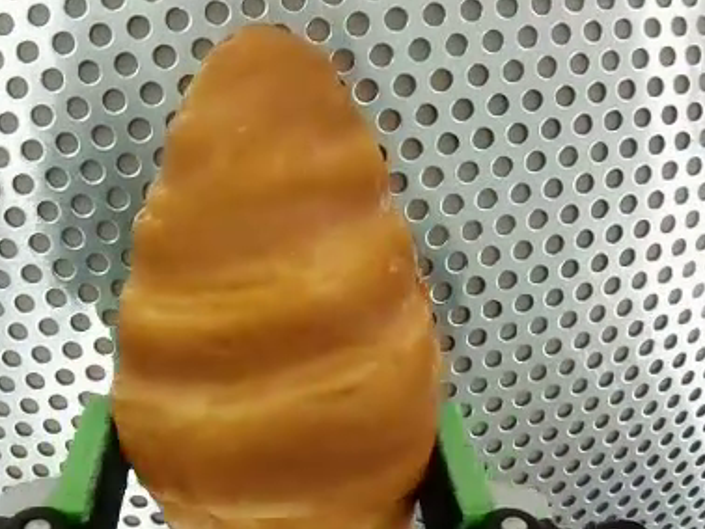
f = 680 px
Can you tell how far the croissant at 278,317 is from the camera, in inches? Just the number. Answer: 4.4
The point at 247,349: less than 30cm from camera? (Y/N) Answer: Y
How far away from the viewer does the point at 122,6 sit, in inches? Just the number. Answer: 4.9
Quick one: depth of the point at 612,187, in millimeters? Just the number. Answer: 156
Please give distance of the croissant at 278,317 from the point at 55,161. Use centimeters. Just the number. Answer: 6.5
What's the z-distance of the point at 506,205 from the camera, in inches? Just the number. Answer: 6.0
